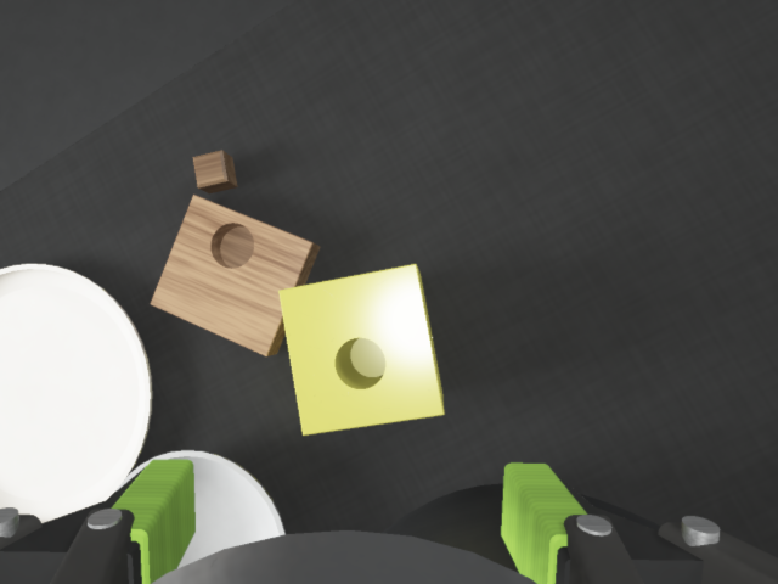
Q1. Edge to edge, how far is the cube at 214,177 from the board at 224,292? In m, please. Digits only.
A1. 0.004

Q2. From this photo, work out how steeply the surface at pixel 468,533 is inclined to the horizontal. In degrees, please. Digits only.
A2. 87

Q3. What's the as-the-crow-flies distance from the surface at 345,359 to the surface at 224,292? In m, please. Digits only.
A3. 0.079

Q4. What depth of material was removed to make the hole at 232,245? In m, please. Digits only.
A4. 0.013

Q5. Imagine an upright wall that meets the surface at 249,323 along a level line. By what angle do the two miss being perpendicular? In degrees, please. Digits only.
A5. 0

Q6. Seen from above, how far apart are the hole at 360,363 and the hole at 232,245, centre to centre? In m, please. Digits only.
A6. 0.096

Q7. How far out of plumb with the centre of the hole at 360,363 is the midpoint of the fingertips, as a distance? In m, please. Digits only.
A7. 0.021

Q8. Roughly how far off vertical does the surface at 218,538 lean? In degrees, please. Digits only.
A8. 90

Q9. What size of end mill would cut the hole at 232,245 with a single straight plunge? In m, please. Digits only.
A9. 0.025

